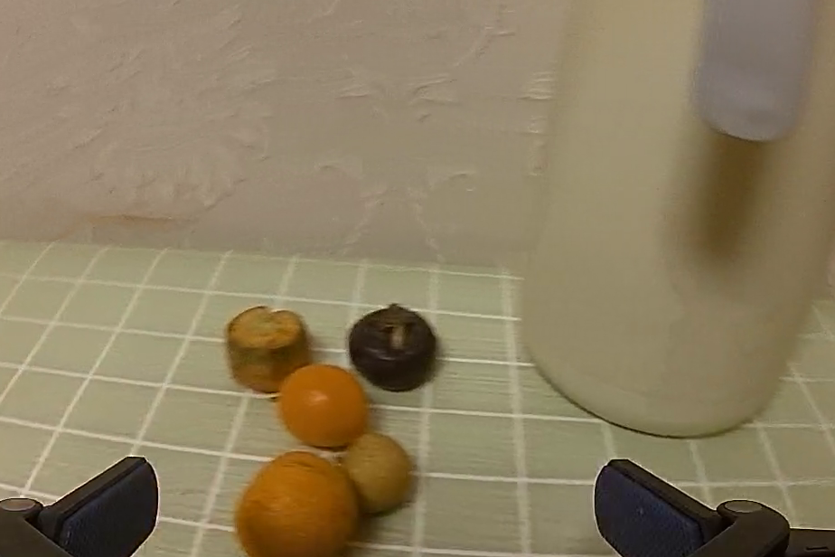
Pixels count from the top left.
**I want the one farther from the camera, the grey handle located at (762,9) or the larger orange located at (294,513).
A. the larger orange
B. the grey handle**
A.

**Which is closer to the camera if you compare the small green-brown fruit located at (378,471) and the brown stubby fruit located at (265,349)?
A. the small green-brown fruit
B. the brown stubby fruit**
A.

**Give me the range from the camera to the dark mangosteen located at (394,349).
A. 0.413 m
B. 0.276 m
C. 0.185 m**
B.

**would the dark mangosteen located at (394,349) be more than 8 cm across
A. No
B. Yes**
A.

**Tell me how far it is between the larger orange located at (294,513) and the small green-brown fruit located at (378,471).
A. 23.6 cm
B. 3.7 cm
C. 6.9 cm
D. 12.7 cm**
B.

